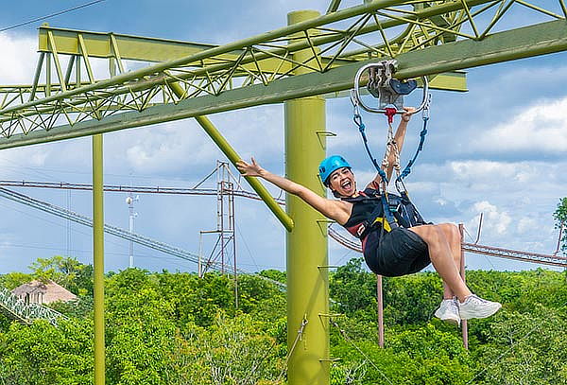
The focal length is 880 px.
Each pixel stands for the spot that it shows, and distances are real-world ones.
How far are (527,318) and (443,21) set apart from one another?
553 inches

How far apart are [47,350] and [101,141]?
321 inches

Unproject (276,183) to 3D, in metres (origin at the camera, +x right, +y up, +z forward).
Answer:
(-0.04, 0.05, 5.38)

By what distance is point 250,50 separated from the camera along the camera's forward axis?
6.68 meters

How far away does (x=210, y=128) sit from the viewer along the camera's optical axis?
27.9 feet

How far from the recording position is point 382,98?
548cm

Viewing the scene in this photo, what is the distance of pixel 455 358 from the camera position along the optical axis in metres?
20.8

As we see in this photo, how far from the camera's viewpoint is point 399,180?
4977 millimetres

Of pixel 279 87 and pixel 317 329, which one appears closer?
pixel 279 87

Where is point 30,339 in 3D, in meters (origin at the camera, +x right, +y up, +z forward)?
(-5.30, -3.07, 18.38)

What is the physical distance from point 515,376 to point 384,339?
803 centimetres

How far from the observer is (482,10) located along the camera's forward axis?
5375mm

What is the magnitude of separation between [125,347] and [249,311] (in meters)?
12.1

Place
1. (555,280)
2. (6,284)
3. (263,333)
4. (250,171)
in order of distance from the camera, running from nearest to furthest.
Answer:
(250,171) → (263,333) → (555,280) → (6,284)

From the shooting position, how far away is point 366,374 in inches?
816

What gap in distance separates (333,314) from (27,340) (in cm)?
1112

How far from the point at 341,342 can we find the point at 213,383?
26.1ft

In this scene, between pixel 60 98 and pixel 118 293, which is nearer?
pixel 60 98

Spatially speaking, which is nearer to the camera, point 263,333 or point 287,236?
point 287,236

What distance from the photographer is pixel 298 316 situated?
9039 millimetres

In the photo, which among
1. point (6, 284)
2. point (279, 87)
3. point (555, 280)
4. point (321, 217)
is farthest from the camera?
point (6, 284)

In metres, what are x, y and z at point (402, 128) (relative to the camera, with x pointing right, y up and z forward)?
(0.77, 0.42, 5.70)

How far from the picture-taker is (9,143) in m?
11.0
